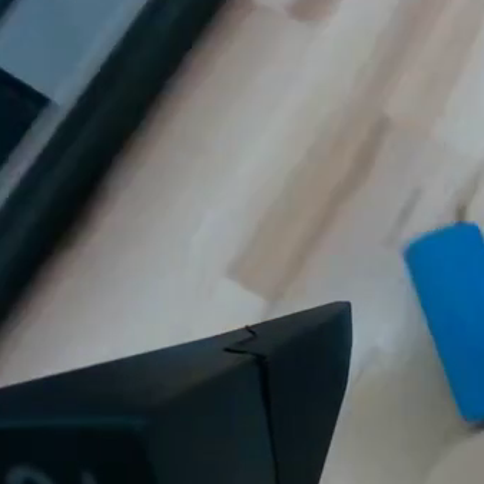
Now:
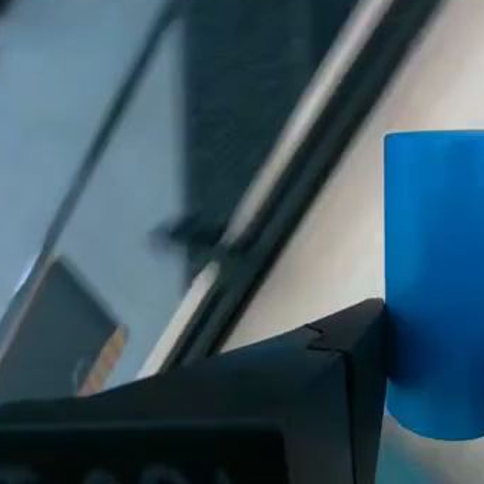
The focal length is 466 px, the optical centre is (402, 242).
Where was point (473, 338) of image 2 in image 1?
moved
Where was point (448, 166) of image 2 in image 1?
moved
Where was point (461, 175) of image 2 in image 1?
moved
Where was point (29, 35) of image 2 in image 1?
out of view
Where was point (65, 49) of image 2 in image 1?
out of view
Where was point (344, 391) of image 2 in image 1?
on the gripper
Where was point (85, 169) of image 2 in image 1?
out of view
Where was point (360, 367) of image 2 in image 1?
on the gripper
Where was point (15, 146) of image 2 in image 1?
out of view
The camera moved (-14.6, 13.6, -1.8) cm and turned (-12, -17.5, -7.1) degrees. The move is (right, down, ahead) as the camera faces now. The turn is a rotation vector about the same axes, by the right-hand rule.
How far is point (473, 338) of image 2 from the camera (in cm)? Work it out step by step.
In image 1: it moved, so can't triangulate
Depth: about 8.9 cm
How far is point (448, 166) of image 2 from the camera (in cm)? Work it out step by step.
In image 1: it moved, so can't triangulate
Depth: about 8.2 cm
